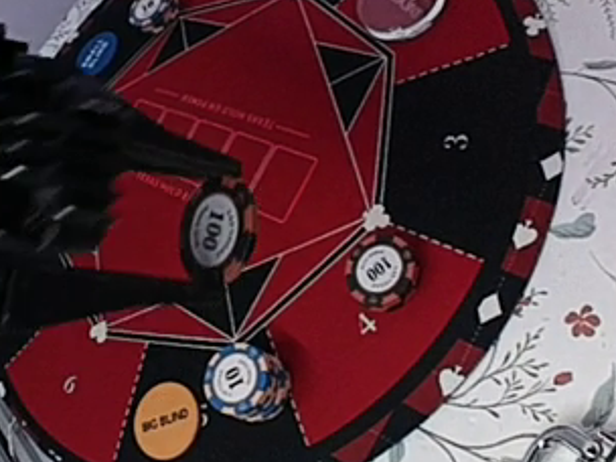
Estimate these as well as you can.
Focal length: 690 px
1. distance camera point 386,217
0.394 meters.
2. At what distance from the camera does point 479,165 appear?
0.378 meters.
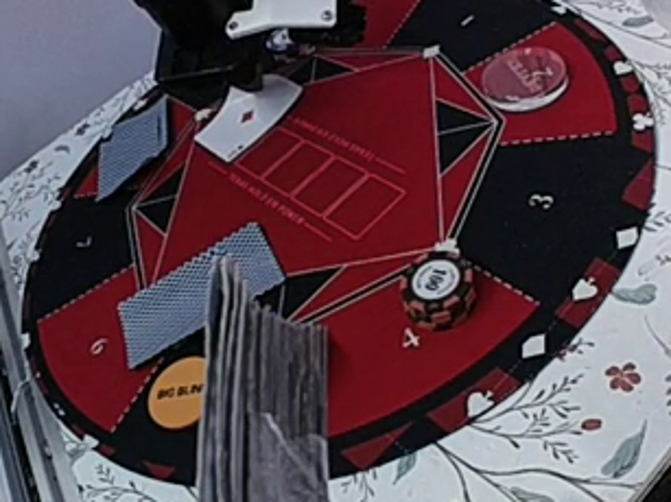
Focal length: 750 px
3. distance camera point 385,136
0.518 meters.
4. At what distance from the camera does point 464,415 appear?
0.357 meters.
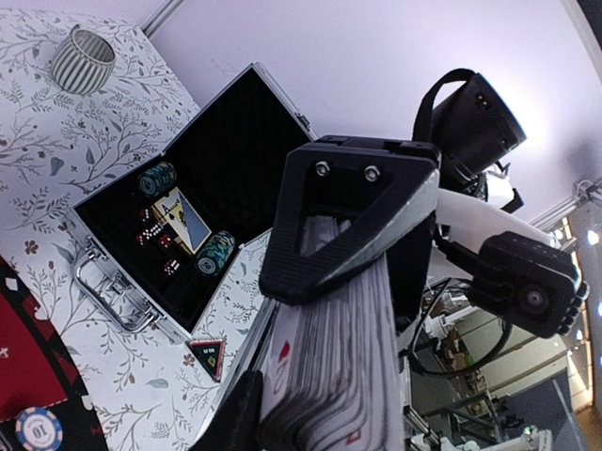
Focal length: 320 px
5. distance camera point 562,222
0.661 meters.
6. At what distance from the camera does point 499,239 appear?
0.123 meters.
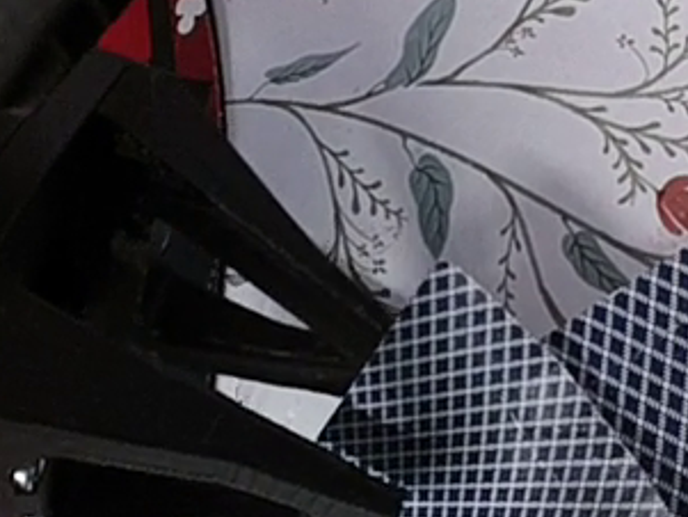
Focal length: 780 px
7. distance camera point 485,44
0.167 meters.
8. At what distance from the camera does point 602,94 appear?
0.149 meters.
